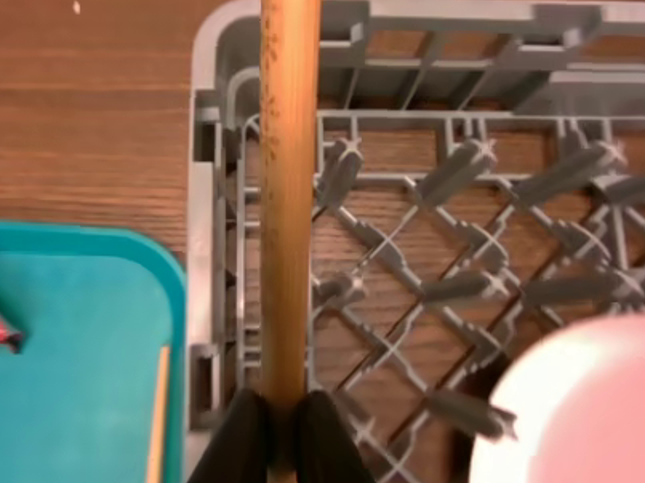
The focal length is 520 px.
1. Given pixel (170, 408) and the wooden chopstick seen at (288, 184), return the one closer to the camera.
The wooden chopstick seen at (288, 184) sits closer.
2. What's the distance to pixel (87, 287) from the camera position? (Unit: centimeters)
27 centimeters or so.
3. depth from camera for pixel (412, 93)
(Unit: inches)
Maybe 10 inches.
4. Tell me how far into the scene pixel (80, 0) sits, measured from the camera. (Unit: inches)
I'd say 12 inches.
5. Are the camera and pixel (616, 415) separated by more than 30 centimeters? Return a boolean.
false
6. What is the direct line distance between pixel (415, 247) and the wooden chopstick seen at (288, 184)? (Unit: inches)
Around 9 inches, point to point.
